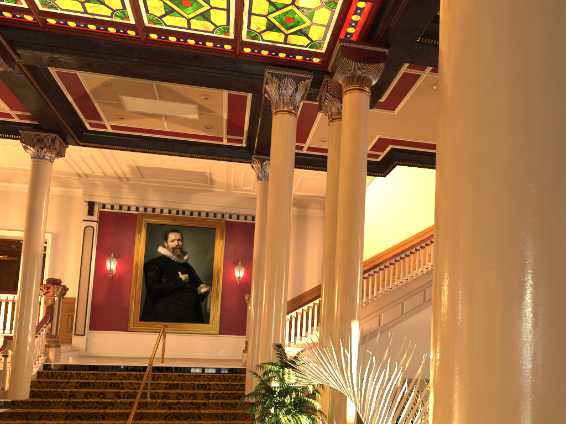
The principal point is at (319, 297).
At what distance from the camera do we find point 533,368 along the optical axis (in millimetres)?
945

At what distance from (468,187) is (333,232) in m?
5.74

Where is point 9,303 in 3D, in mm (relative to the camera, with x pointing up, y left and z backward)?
(-121, 6453, -9968)

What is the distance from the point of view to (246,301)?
10808 mm

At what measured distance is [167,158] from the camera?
11.3 metres

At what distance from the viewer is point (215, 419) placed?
8.95 m

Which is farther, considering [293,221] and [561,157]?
[293,221]

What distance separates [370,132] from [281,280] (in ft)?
14.0

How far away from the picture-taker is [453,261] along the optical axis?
1.06m

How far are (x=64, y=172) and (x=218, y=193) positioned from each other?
3.97 meters

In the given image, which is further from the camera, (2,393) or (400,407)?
(2,393)

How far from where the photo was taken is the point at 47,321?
982 cm

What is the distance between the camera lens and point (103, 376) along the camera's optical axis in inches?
382

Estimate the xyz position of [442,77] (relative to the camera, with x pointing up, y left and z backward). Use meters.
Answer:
(0.53, -0.29, -1.16)

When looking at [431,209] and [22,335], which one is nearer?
[22,335]

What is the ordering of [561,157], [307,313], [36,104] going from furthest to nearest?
[307,313]
[36,104]
[561,157]

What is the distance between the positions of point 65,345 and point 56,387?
13.1 ft

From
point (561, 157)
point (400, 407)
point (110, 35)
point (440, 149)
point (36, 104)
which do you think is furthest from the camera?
point (36, 104)

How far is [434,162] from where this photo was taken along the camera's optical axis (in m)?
10.2

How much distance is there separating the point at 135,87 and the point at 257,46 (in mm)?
2520

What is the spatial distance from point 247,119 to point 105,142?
10.3ft

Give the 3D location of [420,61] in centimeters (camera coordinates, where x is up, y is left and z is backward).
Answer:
(311, -128, -633)

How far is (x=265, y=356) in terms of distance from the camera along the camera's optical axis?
21.1 ft
